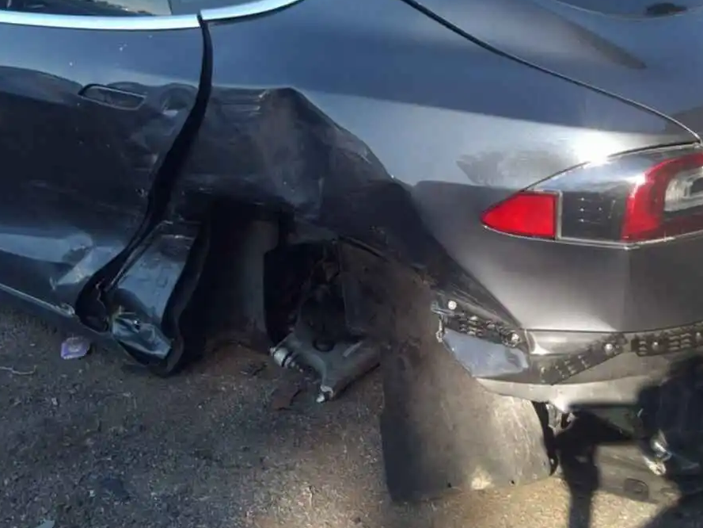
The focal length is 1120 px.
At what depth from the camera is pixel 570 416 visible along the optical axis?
2.68 metres

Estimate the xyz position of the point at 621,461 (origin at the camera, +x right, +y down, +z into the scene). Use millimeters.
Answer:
(637, 461, 2708)

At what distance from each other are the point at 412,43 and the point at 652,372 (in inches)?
35.3

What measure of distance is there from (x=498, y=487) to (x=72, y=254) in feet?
4.63

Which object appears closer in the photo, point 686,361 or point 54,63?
point 686,361

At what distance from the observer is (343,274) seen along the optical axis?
9.62 ft

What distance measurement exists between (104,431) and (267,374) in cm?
52

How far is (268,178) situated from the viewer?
9.10 ft

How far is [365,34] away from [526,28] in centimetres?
38

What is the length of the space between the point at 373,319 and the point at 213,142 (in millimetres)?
612

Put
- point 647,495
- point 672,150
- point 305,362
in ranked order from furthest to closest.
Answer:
point 305,362, point 647,495, point 672,150

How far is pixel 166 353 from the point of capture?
3343 millimetres

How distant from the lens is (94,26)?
10.0ft

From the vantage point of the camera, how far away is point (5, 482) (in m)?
3.15

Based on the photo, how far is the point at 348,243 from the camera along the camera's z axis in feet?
9.11

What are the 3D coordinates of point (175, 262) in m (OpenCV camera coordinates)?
(-0.51, -0.01, 3.21)

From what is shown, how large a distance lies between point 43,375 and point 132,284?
575 millimetres

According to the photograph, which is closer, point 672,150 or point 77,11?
point 672,150

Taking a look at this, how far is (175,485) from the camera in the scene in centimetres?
308

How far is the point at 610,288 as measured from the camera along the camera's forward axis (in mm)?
2359

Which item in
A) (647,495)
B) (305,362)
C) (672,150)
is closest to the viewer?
(672,150)

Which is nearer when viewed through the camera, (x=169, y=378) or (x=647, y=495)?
(x=647, y=495)

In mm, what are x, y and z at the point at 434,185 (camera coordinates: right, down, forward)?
(180, -171, 2441)
